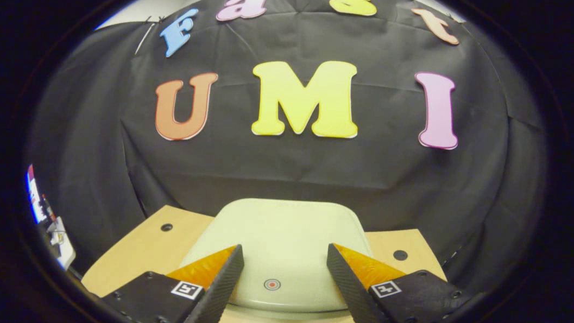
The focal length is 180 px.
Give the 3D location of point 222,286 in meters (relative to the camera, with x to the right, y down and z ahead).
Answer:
(-0.041, 0.088, 0.074)

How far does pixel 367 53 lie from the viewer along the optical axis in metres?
0.423

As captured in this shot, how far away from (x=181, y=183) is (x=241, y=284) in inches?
26.35

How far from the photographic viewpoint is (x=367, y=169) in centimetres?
52.3

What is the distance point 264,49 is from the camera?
49.5 centimetres

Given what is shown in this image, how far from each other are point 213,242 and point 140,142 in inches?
30.43

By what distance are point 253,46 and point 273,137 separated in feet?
1.341

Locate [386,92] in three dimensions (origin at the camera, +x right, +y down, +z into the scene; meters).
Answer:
(0.316, -0.258, 0.441)

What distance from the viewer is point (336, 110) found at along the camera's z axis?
509 mm

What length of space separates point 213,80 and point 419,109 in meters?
0.725

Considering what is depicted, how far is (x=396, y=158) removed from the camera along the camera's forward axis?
0.481m

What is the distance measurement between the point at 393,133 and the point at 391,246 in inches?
17.17

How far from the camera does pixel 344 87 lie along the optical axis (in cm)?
48.4

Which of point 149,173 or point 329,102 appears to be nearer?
point 329,102

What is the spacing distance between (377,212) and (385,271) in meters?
0.559

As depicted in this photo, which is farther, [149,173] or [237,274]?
[149,173]

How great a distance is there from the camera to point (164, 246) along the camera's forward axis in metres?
0.420

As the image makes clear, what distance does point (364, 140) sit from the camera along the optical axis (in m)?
0.506

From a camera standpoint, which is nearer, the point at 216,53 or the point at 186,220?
the point at 216,53

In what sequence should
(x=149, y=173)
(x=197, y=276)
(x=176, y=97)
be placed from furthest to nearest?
(x=149, y=173) → (x=176, y=97) → (x=197, y=276)

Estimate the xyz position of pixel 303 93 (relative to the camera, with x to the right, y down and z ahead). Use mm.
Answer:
(54, -251, 519)

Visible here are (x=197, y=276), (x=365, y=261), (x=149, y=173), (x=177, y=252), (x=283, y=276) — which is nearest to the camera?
(x=197, y=276)

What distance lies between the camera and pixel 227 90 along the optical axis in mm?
544
